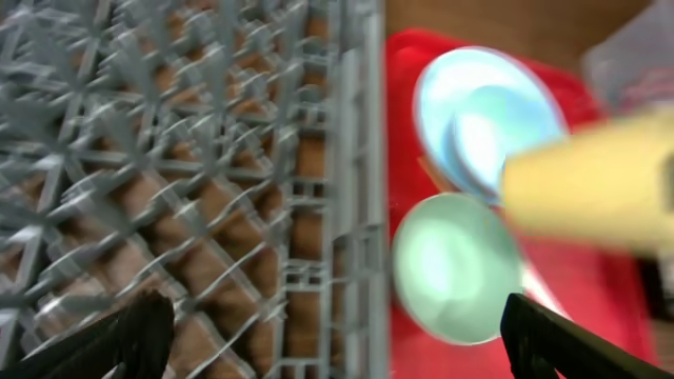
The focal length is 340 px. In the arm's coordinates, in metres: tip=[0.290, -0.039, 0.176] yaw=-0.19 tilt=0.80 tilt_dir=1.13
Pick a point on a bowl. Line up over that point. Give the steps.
Bowl: pixel (457, 257)
Going straight down, the gripper lands at: (277, 304)
Error right in the picture ≈ 0.166 m
Error up in the picture ≈ 0.043 m
Picture right, in the arm's axes = (cos(yaw), sin(yaw)) = (cos(-0.19), sin(-0.19)) = (0.982, -0.189)
Picture up, in the arm's axes = (-sin(yaw), cos(yaw)) = (0.189, 0.982)
Move = error right × picture right + error up × picture up = 0.166 × (0.982, -0.189) + 0.043 × (0.189, 0.982) = (0.171, 0.011) m
New position = tip + move = (0.290, -0.039) + (0.171, 0.011) = (0.461, -0.028) m
Distance to move = √(0.171² + 0.011²) = 0.171 m
Lined up before moving (within 0.02 m)? 0.171 ≥ 0.02, so no
